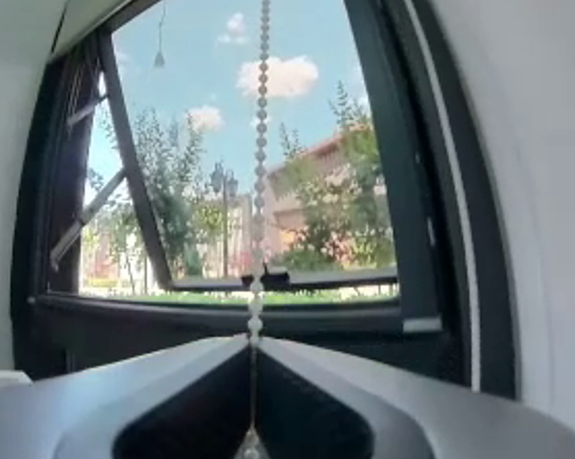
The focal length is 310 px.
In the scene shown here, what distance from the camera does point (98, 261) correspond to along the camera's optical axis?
0.667 meters

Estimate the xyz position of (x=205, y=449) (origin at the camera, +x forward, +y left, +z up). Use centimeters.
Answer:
(8.2, 2.3, -6.6)

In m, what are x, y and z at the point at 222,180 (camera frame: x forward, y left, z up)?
(0.653, 0.139, 0.103)

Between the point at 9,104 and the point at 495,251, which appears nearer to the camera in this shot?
the point at 495,251

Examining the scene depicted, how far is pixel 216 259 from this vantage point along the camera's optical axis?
2.285 feet

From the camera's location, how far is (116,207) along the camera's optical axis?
28.57 inches

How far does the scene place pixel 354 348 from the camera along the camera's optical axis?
0.279m

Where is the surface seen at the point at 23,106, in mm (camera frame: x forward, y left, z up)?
(503, 562, 251)

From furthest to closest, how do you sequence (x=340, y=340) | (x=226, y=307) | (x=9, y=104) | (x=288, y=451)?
(x=9, y=104) → (x=226, y=307) → (x=340, y=340) → (x=288, y=451)

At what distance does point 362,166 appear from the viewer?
21.83 inches

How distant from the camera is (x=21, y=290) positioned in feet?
1.584

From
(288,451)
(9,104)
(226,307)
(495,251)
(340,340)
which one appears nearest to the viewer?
(288,451)

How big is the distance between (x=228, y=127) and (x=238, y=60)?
0.143m

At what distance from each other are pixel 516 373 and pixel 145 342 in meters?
0.391

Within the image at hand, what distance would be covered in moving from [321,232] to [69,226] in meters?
0.535

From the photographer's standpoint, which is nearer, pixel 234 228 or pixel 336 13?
pixel 336 13

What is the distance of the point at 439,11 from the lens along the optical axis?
226mm

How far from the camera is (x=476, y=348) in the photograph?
20.7cm

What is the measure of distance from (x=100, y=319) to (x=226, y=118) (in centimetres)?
45.3

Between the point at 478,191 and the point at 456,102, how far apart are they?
0.073 meters

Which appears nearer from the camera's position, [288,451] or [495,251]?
[288,451]

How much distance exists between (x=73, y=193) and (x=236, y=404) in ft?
2.263

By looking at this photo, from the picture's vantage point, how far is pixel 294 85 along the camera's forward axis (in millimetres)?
560
